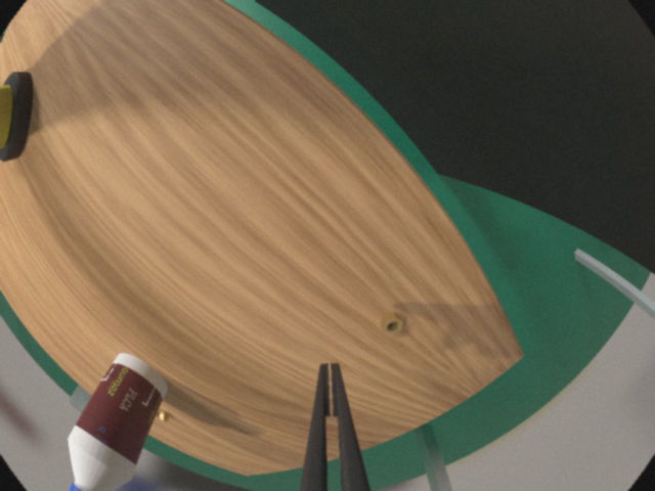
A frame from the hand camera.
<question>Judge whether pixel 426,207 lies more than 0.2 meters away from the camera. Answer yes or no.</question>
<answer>no</answer>
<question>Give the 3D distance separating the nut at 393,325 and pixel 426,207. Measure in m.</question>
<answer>0.081</answer>
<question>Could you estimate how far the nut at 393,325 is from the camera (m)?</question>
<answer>0.152</answer>
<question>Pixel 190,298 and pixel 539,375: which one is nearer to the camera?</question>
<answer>pixel 190,298</answer>
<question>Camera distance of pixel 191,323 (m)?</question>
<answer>0.149</answer>
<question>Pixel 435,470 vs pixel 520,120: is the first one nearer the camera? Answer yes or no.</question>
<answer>no</answer>
